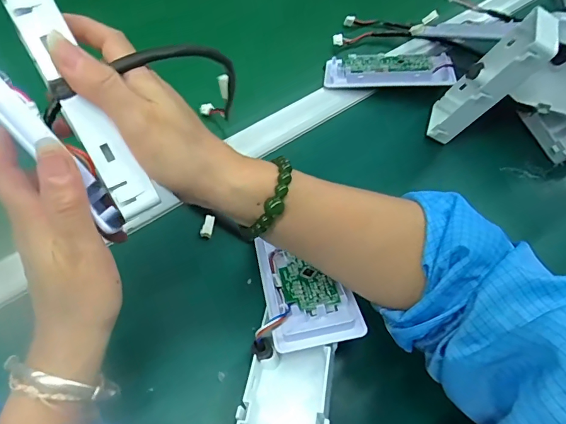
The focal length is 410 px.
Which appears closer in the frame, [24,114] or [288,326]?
[24,114]

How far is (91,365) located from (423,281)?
7.83 inches

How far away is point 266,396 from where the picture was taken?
0.958ft

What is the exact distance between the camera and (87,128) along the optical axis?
0.211 metres

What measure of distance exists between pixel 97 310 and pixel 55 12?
0.154 m

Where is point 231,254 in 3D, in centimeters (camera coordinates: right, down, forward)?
(-4.7, 3.9, 37.0)

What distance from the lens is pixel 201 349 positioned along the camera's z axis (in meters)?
0.329

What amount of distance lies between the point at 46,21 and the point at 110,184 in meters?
0.088

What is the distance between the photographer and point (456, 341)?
0.798 ft

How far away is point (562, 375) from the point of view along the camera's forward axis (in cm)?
19.1

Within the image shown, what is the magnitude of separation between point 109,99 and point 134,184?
4.4 centimetres

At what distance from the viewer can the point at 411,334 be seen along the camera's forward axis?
26.8cm

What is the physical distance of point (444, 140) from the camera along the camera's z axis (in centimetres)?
46.3

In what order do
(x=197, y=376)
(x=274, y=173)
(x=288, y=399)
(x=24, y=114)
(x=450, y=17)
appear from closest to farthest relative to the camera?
1. (x=24, y=114)
2. (x=274, y=173)
3. (x=288, y=399)
4. (x=197, y=376)
5. (x=450, y=17)

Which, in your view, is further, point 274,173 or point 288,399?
point 288,399

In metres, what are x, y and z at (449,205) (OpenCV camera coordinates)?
(0.109, -0.004, 0.282)

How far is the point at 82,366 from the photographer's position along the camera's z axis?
20.3 centimetres

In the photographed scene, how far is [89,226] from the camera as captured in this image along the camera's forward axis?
0.656 feet

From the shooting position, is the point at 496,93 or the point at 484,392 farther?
the point at 496,93

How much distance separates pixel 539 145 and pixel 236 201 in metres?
0.406

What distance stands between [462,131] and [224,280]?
0.290 metres

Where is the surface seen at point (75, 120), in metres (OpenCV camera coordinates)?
(-0.108, -0.048, 0.210)

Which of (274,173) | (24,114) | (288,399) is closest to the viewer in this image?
(24,114)
